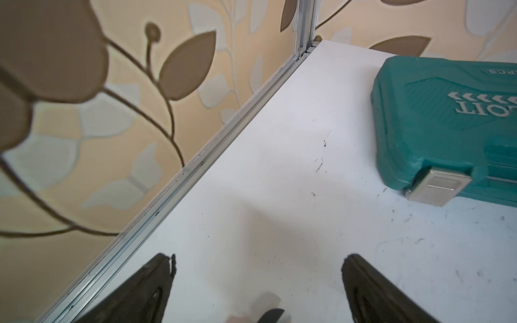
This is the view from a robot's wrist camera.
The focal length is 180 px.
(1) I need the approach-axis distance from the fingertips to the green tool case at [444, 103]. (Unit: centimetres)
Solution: Approximately 14.5 cm.
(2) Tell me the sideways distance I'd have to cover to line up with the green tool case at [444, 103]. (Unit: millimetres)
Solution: Right: 210 mm.
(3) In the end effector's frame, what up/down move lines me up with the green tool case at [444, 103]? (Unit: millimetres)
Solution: Up: 50 mm.
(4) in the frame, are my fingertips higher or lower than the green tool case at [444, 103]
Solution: Lower.
